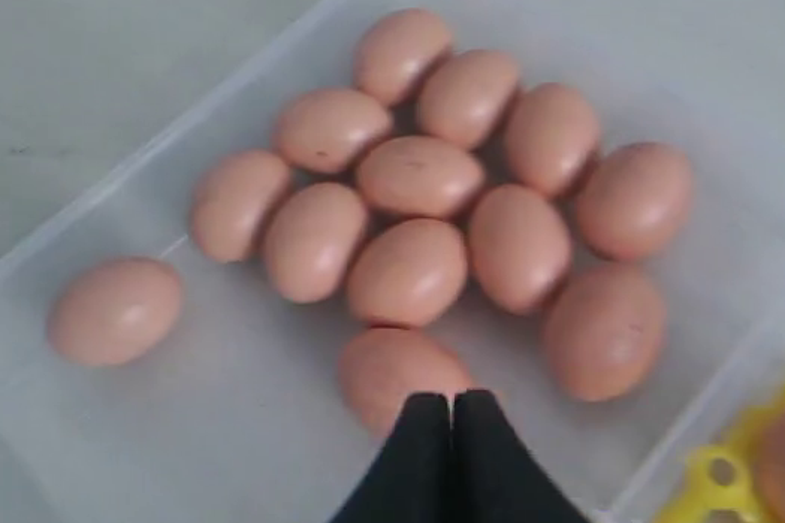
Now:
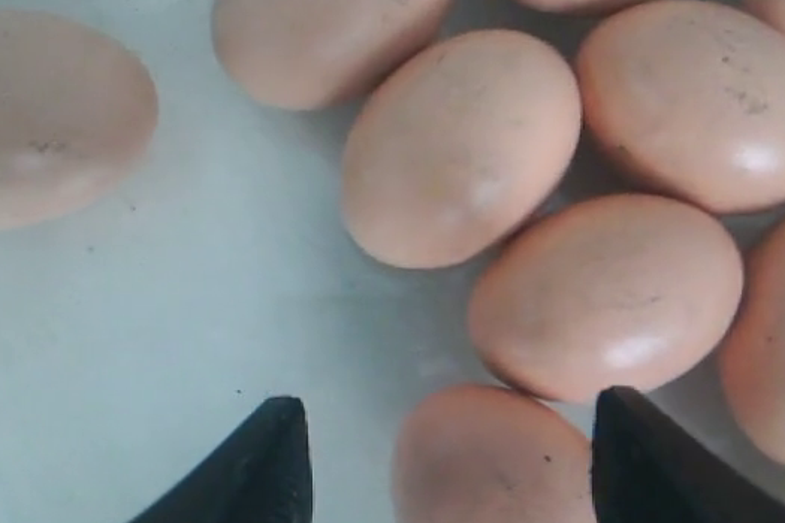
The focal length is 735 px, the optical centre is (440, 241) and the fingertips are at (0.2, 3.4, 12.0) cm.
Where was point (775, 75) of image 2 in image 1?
[432, 154]
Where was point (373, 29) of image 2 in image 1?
[258, 206]
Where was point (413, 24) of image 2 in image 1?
[272, 197]
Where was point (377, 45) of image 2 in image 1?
[262, 212]
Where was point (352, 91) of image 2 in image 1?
[258, 237]
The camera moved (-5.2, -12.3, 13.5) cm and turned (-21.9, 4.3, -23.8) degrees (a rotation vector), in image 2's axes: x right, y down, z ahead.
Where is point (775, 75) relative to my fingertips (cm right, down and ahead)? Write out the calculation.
In image 1: (432, 154)
Lens distortion: small
Corrected for the turn = (432, 154) rotated by (21.9, -4.3, 23.8) degrees = (477, -159)
Parallax in x = 477 − 775 = -298 px
Pixels from centre = 477 − 440 = 37 px
Depth = (focal length × move right − pixels from centre × move ahead) / parallax = (735 × (-5.2) − 37 × 13.5) / (-298) = (-3822 − 499.5) / (-298) = -4321.5 / (-298) = 14.5 cm
Right of the camera = (x − centre x) × depth / focal length = (775 − 440) × 14.5 / 735 = 6.6 cm
Down from the camera = (y − centre y) × depth / focal length = (75 − 241) × 14.5 / 735 = -3.3 cm
From the fingertips = (right, down, depth) − fingertips = (6.6, -3.3, 14.5) − (0.2, 3.4, 12.0) = (6.4, -6.7, 2.5) cm
Is that point where the fingertips would close? no
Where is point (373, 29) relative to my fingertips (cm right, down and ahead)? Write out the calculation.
In image 1: (258, 206)
Lens distortion: small
Corrected for the turn = (258, 206) rotated by (21.9, -4.3, 23.8) degrees = (271, -189)
Parallax in y = -189 − 29 = -218 px
Pixels from centre = -189 − 241 = -430 px
Depth = (focal length × move down − pixels from centre × move ahead) / parallax = (735 × (-12.3) − (-430) × 13.5) / (-218) = (-9040.5 − (-5805)) / (-218) = -3235.5 / (-218) = 14.8 cm
Right of the camera = (x − centre x) × depth / focal length = (373 − 440) × 14.8 / 735 = -1.3 cm
Down from the camera = (y − centre y) × depth / focal length = (29 − 241) × 14.8 / 735 = -4.3 cm
From the fingertips = (right, down, depth) − fingertips = (-1.3, -4.3, 14.8) − (0.2, 3.4, 12.0) = (-1.5, -7.7, 2.8) cm
Is that point where the fingertips would close? no
